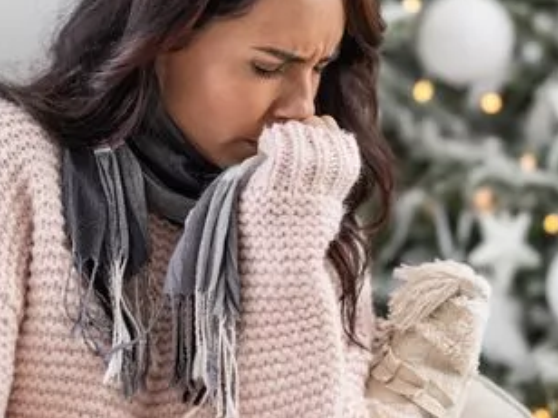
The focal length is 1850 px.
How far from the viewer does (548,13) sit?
3.27 meters

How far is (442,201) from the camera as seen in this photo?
126 inches

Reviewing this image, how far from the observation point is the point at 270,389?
1.77 m

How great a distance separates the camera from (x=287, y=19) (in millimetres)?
1766

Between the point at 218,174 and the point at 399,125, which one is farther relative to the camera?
the point at 399,125

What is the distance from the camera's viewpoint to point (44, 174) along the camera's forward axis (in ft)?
5.84

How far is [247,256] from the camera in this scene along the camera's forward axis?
70.0 inches

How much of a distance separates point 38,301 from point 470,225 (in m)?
1.61

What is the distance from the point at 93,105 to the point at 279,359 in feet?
1.02

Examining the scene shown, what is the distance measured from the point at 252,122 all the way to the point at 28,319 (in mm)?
294

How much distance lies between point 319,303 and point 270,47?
0.25 m

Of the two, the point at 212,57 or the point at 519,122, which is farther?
the point at 519,122

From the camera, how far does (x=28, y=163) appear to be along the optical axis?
1.77 m

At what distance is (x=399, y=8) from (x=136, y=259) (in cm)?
143

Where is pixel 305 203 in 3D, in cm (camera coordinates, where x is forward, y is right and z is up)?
(178, 3, 1)

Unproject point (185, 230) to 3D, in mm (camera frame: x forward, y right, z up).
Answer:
(1778, -90, -21)

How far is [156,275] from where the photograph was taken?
1849 millimetres

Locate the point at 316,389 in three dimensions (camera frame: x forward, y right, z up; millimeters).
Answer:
(1759, 35, -172)

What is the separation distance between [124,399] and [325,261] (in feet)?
0.90

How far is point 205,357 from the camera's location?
5.73 ft

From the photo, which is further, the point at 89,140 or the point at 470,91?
the point at 470,91
